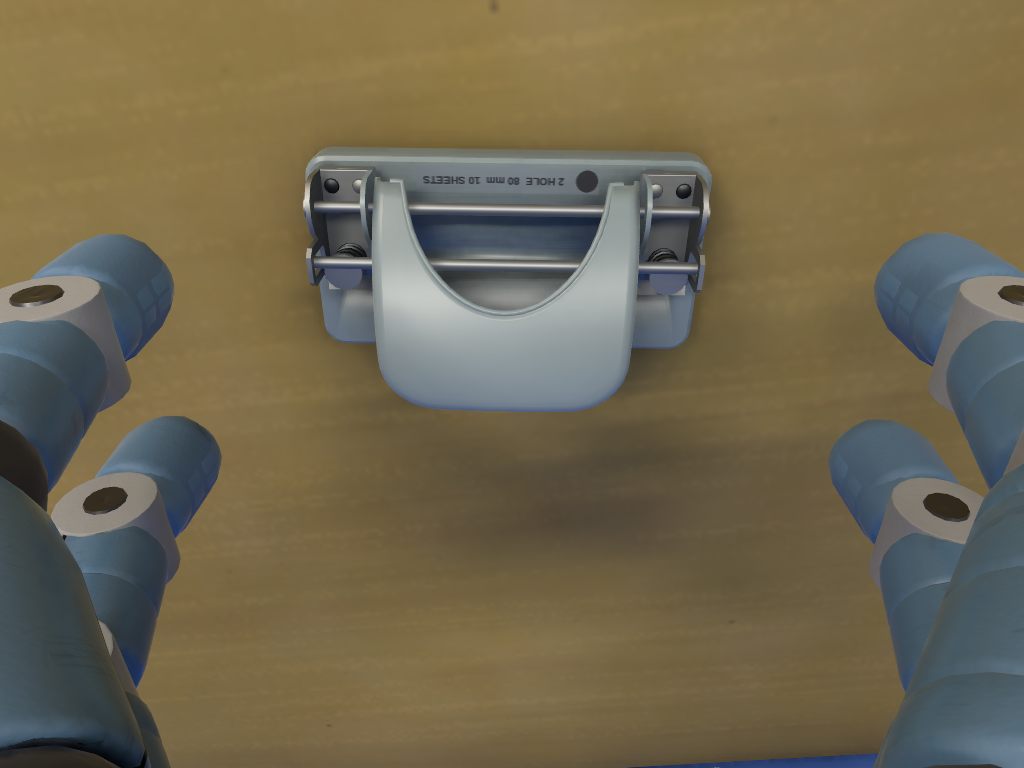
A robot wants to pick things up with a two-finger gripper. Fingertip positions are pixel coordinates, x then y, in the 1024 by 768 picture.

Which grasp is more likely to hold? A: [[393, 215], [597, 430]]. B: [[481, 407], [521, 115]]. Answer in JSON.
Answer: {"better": "B", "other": "slips"}

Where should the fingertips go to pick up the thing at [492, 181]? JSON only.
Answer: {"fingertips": [[348, 312], [655, 349]]}

